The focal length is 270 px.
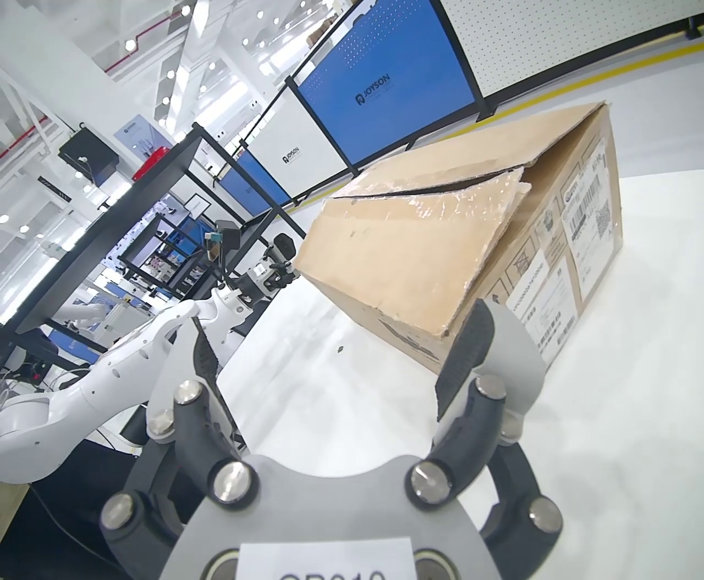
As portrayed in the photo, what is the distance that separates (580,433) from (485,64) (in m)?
2.402

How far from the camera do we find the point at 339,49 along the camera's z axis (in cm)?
204.0

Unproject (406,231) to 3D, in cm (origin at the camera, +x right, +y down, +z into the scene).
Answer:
(5.9, -5.5, 24.3)

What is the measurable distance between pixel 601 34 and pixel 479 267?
2.310 metres

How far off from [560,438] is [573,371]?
0.064 m

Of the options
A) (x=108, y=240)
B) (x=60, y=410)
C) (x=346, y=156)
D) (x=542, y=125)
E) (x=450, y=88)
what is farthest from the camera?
(x=346, y=156)

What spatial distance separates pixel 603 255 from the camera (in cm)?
25.3

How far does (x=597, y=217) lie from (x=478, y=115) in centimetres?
241.1

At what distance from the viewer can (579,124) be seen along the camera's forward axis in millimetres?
183

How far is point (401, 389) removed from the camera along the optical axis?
13.99 inches

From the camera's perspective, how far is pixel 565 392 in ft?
0.799

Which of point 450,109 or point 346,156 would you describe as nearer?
point 450,109

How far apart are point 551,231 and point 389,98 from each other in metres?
2.611

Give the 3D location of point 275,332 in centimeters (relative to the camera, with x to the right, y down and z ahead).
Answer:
(-16.6, 10.4, 67.2)

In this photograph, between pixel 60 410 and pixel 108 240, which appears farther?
pixel 108 240

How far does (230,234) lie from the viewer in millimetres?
423

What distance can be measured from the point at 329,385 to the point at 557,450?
0.306 m

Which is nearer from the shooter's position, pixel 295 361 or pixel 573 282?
pixel 573 282

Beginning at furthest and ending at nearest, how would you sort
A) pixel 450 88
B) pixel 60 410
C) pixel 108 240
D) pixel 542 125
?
pixel 450 88 > pixel 108 240 > pixel 60 410 > pixel 542 125

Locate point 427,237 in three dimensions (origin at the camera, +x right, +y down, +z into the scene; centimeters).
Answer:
(7.1, -4.4, 22.0)

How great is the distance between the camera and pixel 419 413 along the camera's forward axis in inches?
12.67

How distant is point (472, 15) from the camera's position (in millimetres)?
1508

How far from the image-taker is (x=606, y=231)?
0.791 feet
